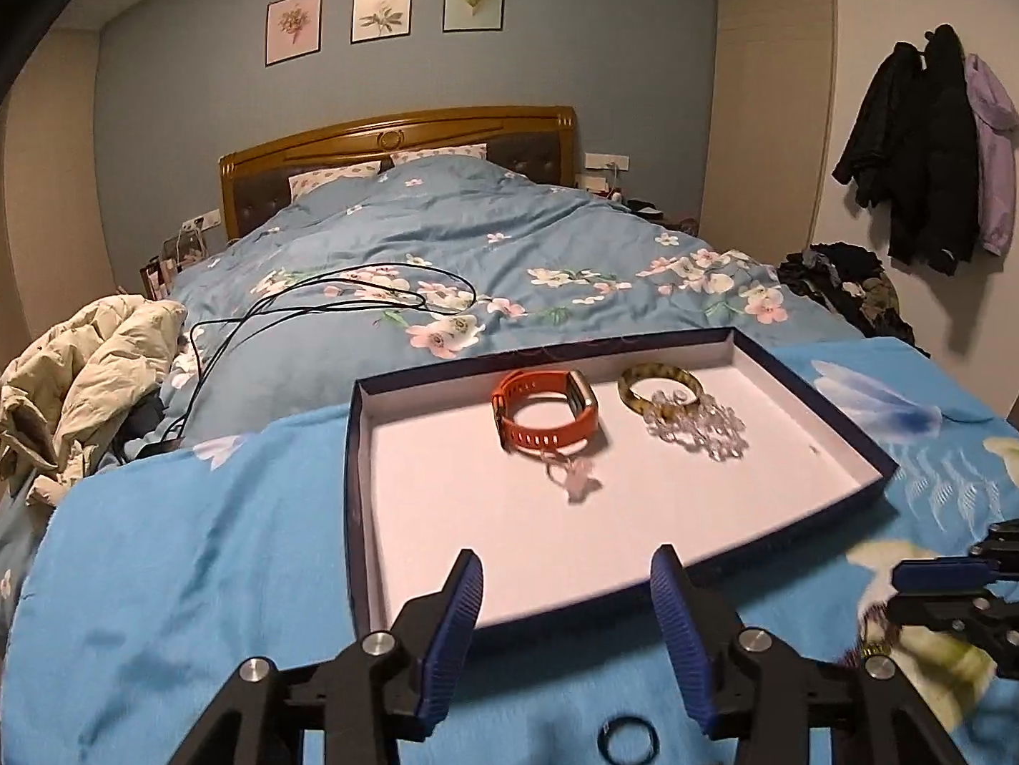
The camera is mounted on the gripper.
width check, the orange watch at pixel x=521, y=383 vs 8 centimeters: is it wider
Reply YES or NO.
NO
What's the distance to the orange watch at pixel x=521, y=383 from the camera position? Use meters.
0.291 meters
